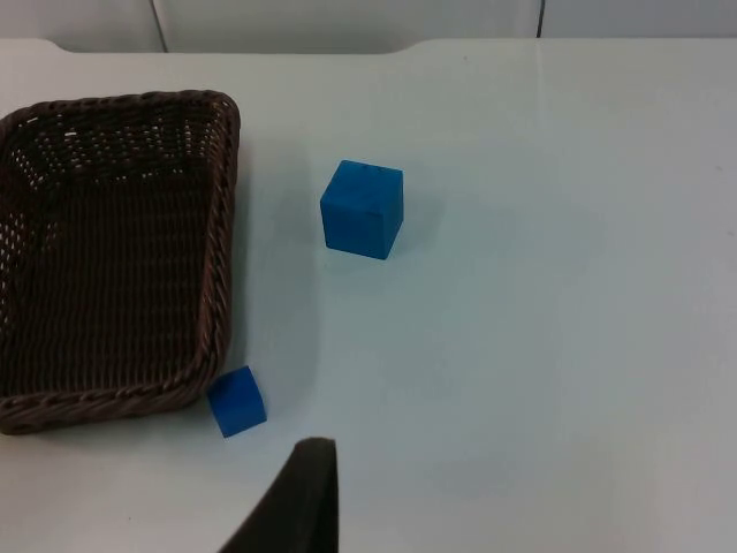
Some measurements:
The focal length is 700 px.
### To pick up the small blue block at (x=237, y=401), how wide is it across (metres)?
0.030m

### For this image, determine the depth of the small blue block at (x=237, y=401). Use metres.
0.424m

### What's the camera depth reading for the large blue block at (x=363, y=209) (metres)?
0.495m

